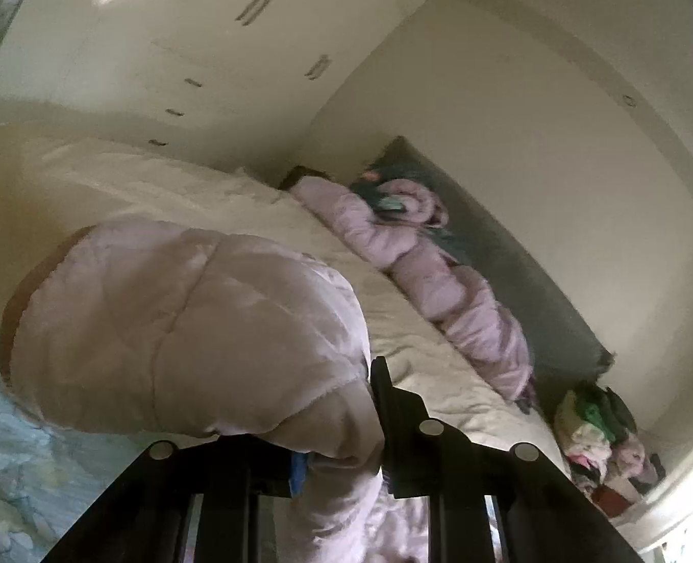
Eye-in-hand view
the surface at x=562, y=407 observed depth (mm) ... 1450
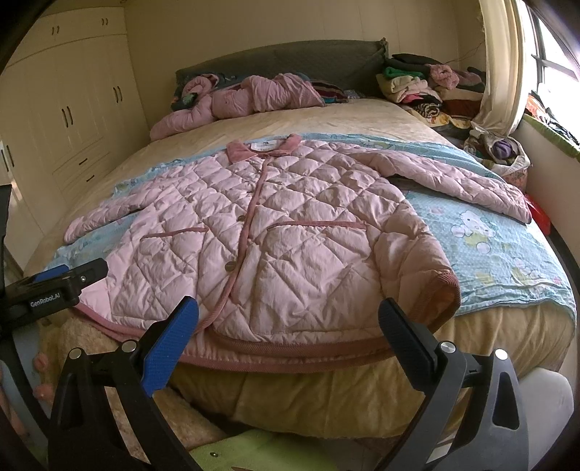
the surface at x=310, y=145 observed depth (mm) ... 610
